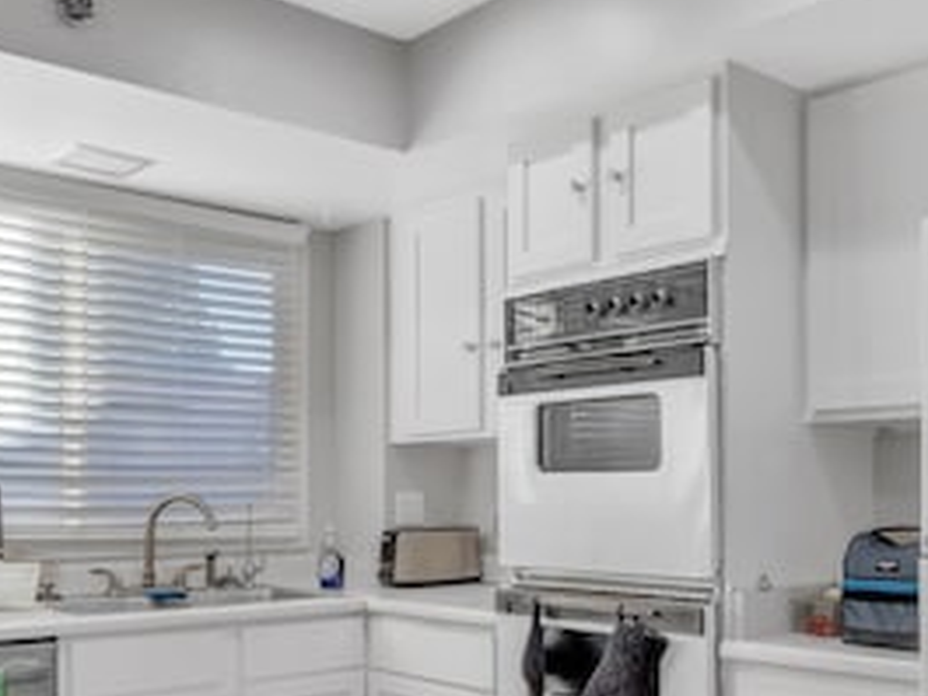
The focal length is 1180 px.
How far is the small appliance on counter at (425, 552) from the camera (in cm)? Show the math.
Opposite edges: (379, 555), (483, 555)
Real span: about 33.7 cm
Apparent span = 483 - 379 = 104 px
Depth = focal length * real span / apparent span = 1180 * 33.7 / 104 = 382.4 cm
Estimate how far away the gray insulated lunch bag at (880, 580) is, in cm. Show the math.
Opposite edges: (880, 526), (878, 648)
Real span: about 25.0 cm
Apparent span = sqrt((880 - 878)^2 + (648 - 526)^2) = 122 px
Depth = focal length * real span / apparent span = 1180 * 25.0 / 122 = 241.8 cm
